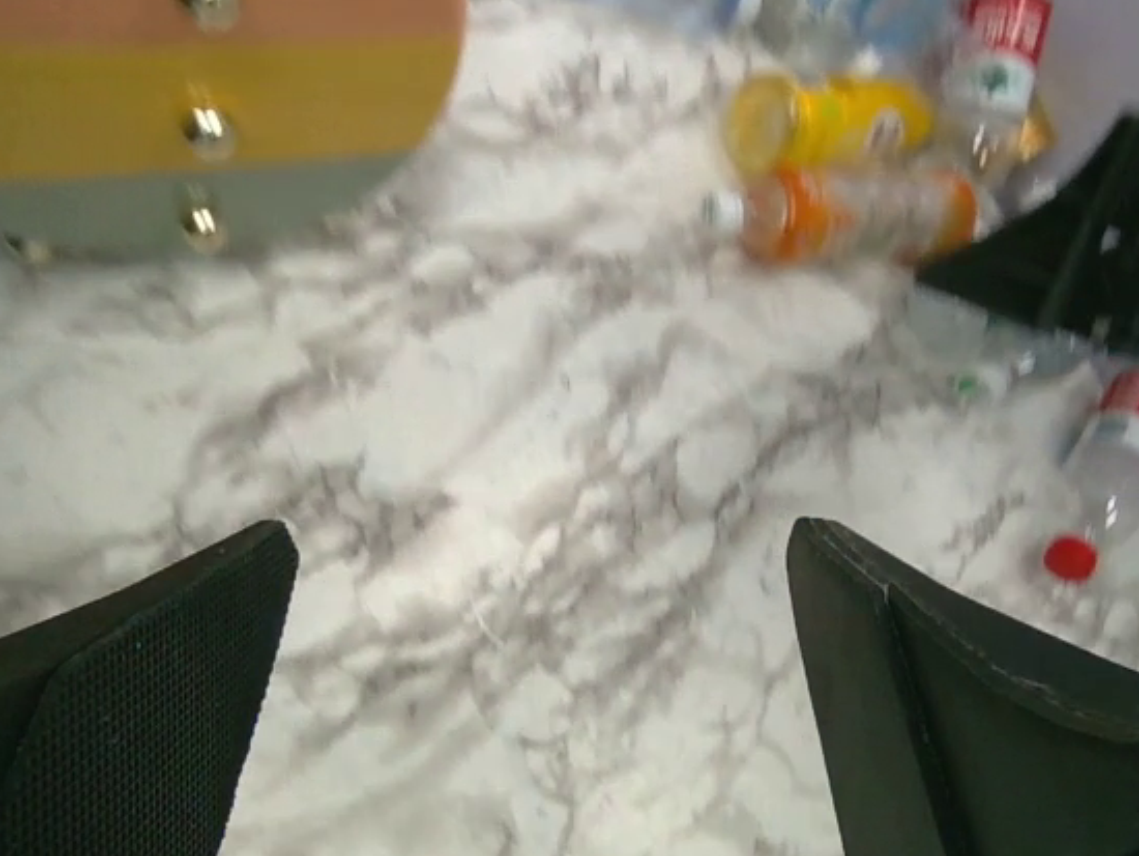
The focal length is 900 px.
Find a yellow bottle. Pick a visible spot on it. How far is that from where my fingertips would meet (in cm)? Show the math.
Where the fingertips would meet: at (537, 538), depth ~ 14.9 cm
Yellow bottle: at (850, 123), depth ~ 64.0 cm
Ahead = object depth - fingertip depth = 64.0 - 14.9 = 49.1 cm
Right of the fingertips ~ 19.9 cm
Down from the fingertips ~ -23.5 cm
Total distance = sqrt(ahead**2 + right**2 + down**2) = sqrt(49.1**2 + 19.9**2 + (-23.5)**2) = 58.0 cm
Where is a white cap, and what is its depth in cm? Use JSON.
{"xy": [723, 206], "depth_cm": 63.0}
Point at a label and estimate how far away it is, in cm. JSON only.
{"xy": [1009, 11], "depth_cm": 67.3}
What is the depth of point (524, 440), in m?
0.532
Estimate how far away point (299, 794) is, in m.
0.428
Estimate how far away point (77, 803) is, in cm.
8.5
